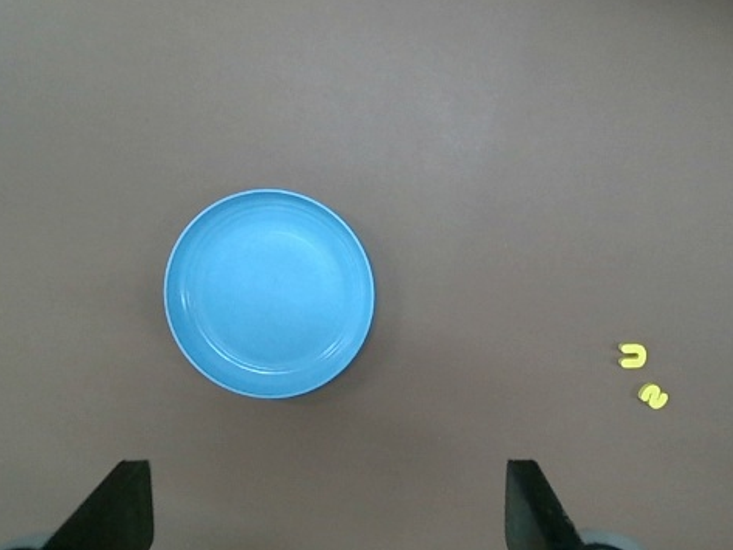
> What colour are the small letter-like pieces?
Yellow
> Please report the distance between the lens and the blue plate seen at (x=271, y=293).
I'd say 58.4 centimeters.
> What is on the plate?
Nothing, it's empty
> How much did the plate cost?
Can't tell from the photo
